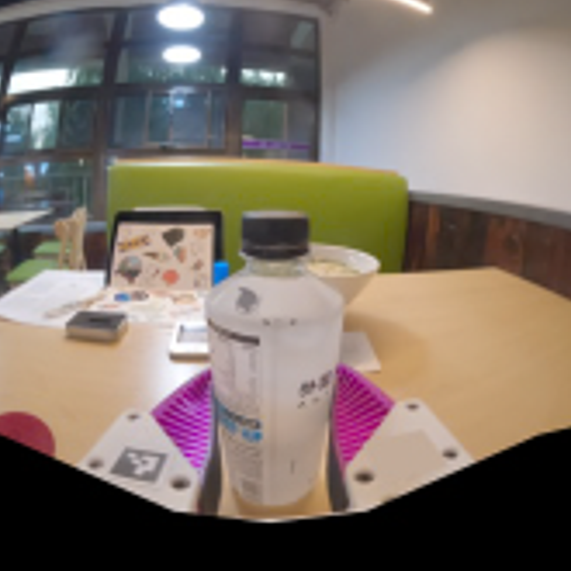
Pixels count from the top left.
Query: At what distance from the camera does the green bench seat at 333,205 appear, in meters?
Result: Roughly 1.193 m.
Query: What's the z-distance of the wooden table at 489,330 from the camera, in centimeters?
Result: 43.2 cm or so.
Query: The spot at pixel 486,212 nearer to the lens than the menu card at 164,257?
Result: No
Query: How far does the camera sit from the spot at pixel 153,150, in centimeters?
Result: Close to 256.6 cm.
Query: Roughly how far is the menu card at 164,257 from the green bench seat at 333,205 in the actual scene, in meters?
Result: Straight line: 0.810 m.
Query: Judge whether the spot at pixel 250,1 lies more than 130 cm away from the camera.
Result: Yes
